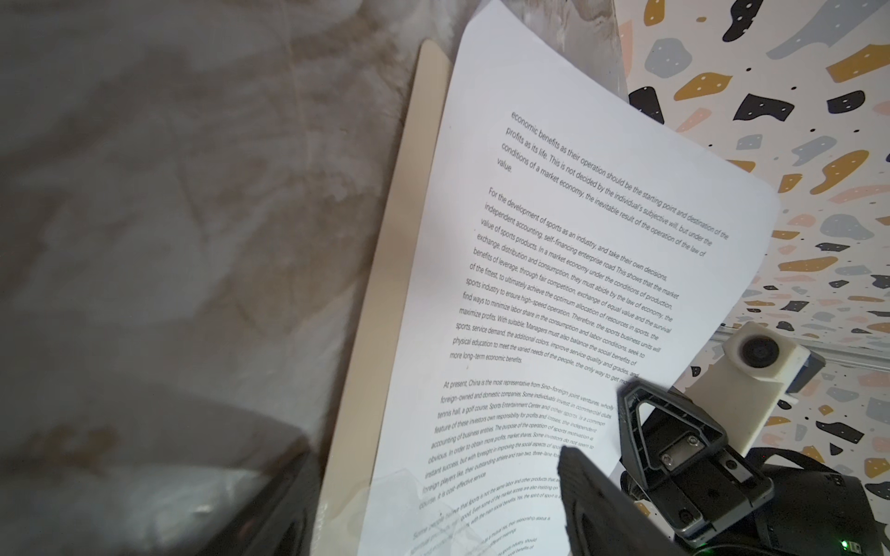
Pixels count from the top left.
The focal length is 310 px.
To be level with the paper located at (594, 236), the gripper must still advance 104 millimetres.
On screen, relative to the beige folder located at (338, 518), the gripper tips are higher.
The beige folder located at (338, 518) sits 40 millimetres from the gripper's fingertips.
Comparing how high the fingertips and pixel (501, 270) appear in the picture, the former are lower.
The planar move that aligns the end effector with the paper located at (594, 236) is 88 millimetres right and 36 millimetres up.
